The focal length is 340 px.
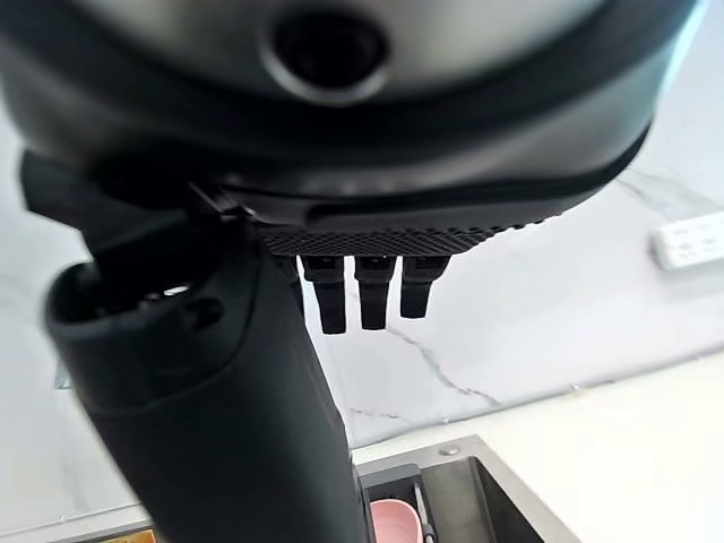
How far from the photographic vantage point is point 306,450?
0.072m

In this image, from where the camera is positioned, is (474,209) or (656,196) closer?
(474,209)

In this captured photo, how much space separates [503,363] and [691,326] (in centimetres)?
31.2

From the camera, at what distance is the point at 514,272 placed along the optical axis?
57.0cm

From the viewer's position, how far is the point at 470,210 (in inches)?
2.46

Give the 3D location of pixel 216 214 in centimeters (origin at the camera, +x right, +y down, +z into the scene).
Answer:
(-2.4, -1.1, 5.6)

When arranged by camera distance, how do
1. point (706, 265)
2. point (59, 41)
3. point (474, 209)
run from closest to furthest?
1. point (59, 41)
2. point (474, 209)
3. point (706, 265)

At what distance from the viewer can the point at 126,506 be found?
635 mm

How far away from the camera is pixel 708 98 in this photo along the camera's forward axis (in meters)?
0.547

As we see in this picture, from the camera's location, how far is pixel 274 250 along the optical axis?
3.24 inches

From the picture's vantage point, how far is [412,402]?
0.589 metres

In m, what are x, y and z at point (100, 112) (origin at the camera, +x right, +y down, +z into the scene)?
(-0.034, -0.022, 0.045)

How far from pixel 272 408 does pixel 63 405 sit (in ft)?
2.657

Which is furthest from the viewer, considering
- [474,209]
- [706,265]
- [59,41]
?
[706,265]

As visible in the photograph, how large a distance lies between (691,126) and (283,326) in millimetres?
782

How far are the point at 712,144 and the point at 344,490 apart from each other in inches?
31.20

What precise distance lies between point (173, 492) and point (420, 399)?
0.567 m

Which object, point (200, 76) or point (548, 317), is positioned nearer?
point (200, 76)

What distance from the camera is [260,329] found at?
61mm

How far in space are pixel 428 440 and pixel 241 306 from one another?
568 millimetres

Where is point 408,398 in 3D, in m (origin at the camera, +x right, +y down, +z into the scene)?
(0.082, 0.198, 0.589)

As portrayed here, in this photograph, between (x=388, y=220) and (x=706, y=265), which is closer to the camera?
(x=388, y=220)

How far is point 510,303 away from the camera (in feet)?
1.877
